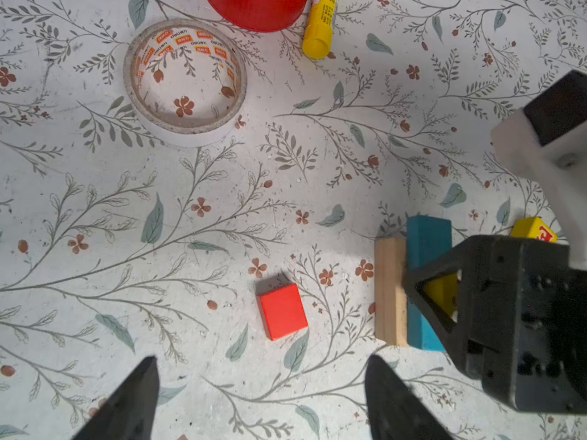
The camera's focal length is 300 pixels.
Estimate depth: the red cube at pixel [284, 310]. Give it in centimeters. A rough figure will do.
Answer: about 22 cm
Seen from the camera, which is farther off, the spot at [340, 144] or the spot at [518, 371]?
Answer: the spot at [340, 144]
Guess how far the spot at [349, 323] is from the lens. Give it in centimeters. A rough figure will do.
Answer: about 26 cm
what is distance of the spot at [11, 344] to the camera
Give it in centimeters. A rough figure will do.
Answer: about 17 cm
Range to the spot at [281, 270], in centimeters? A rough figure will do.
Answer: about 24 cm
